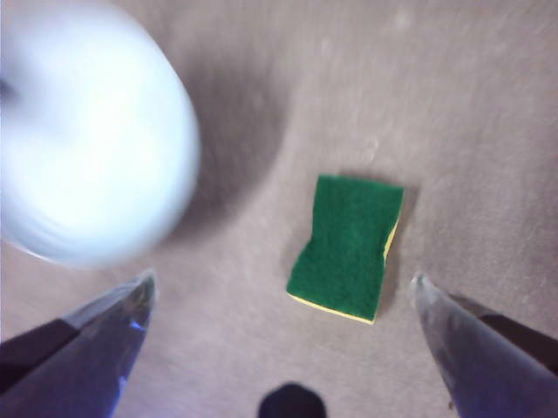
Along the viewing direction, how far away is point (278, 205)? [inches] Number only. 13.8
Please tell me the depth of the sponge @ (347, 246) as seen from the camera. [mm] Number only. 290
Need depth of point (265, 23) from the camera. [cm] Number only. 42.1
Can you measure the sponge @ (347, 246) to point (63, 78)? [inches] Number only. 9.9
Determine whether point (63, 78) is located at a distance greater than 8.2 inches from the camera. Yes
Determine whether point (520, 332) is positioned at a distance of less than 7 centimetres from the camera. No
